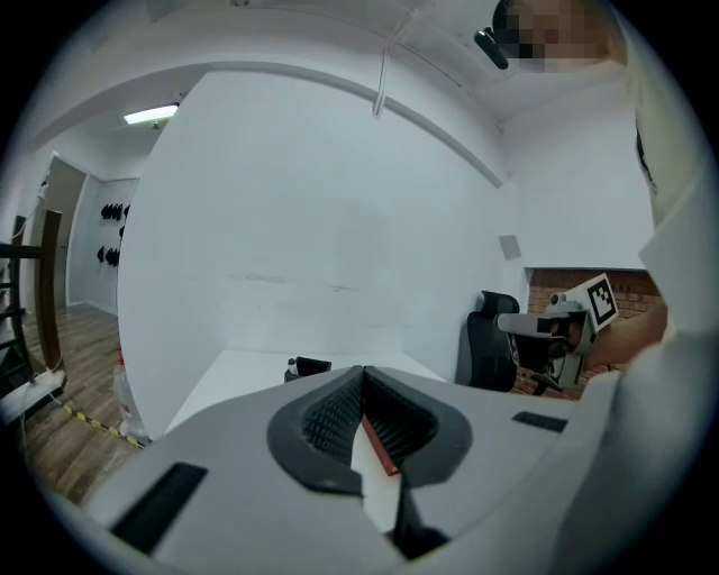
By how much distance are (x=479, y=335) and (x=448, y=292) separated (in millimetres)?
347

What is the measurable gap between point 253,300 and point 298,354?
0.267 metres

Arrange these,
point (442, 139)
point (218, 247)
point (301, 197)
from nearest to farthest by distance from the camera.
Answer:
1. point (218, 247)
2. point (301, 197)
3. point (442, 139)

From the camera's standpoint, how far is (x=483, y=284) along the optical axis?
105.2 centimetres

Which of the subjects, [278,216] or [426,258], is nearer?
[278,216]

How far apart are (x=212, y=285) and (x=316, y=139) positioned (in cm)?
71.9

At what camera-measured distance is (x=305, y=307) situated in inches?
24.51

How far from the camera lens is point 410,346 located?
81.7 cm

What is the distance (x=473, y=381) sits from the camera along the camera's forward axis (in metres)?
0.823

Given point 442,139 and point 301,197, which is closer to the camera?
point 301,197

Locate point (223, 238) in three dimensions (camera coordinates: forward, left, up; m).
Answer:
(0.495, 0.487, 0.166)

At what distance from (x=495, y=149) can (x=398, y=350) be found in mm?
1960

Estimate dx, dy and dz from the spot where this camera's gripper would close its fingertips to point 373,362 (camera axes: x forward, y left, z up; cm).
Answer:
(55.4, -4.7, -26.6)

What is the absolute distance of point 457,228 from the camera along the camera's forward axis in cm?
91.7

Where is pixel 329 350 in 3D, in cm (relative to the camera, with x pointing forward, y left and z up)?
(66.4, 12.5, -27.0)

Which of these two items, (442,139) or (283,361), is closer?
(283,361)

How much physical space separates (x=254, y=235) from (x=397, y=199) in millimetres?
636

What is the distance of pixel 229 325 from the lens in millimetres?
519

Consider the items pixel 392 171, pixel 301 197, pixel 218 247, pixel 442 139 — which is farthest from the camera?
pixel 442 139

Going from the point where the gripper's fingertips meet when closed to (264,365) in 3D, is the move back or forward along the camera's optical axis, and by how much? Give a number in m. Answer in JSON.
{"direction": "forward", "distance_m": 0.375}

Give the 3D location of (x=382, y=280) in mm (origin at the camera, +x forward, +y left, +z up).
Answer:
(738, -98, 22)

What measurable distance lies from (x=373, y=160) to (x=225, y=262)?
765mm

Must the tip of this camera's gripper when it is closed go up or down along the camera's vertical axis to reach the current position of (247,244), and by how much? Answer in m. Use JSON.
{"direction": "up", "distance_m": 0.200}

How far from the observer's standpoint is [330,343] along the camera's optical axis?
66.4 cm

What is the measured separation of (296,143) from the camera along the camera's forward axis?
55.6cm

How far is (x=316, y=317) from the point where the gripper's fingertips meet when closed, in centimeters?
56.3

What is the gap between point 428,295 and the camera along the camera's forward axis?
33.20 inches
